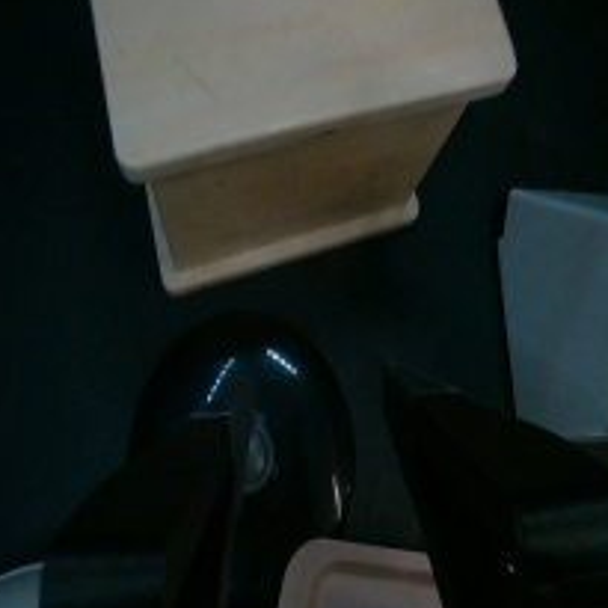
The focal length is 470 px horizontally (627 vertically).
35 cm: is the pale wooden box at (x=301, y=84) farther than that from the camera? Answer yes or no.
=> no
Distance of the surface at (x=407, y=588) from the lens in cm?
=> approximately 23.0 cm
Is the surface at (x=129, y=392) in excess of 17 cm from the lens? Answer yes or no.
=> yes
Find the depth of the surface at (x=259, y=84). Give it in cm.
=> approximately 15.9 cm
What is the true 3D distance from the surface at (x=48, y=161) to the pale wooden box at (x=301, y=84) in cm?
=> approximately 17.3 cm
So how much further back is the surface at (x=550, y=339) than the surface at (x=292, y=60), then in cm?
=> approximately 7.3 cm
